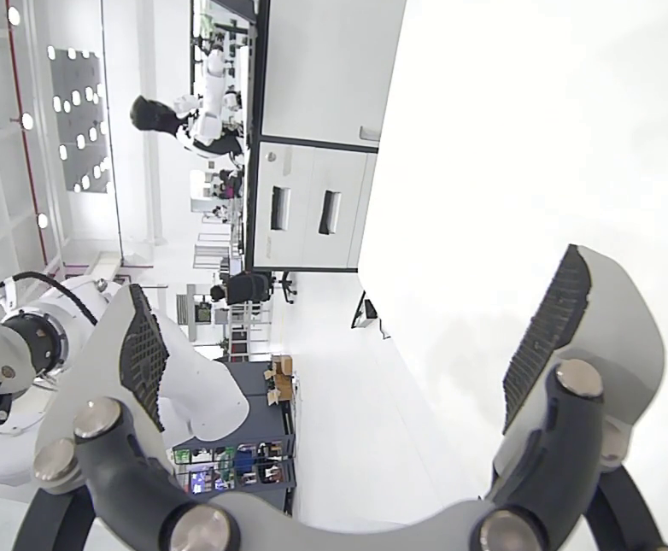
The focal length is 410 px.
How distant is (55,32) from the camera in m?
5.802

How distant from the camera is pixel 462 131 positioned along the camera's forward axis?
487mm

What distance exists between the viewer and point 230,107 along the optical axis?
1.911 m

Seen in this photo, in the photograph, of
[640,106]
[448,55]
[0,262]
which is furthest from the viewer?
[0,262]

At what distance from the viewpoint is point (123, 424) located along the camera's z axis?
0.266 feet

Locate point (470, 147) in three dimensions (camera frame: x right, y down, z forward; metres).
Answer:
(0.155, -0.149, 0.469)

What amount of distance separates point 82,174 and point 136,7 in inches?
101.86

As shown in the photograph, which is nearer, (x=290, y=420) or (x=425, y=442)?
(x=425, y=442)

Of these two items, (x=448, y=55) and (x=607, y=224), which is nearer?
(x=607, y=224)

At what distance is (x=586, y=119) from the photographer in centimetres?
30.8

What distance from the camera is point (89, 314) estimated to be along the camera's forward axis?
43.7cm

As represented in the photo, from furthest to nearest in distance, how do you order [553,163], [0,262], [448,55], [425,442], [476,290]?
1. [0,262]
2. [425,442]
3. [448,55]
4. [476,290]
5. [553,163]

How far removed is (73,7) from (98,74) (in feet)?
3.158

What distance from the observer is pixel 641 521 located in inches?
2.92

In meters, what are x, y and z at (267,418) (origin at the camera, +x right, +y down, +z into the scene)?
(-0.814, 1.673, 4.854)

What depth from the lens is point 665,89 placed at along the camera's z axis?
243 millimetres

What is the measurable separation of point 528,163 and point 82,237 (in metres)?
7.702

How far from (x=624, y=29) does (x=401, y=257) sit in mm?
426

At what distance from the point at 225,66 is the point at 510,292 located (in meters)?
1.883

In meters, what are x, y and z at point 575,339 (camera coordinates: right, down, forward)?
(0.047, 0.013, 0.078)

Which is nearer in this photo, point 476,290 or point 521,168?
point 521,168

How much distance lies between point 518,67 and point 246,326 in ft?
18.153

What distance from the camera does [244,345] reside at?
566.6 cm
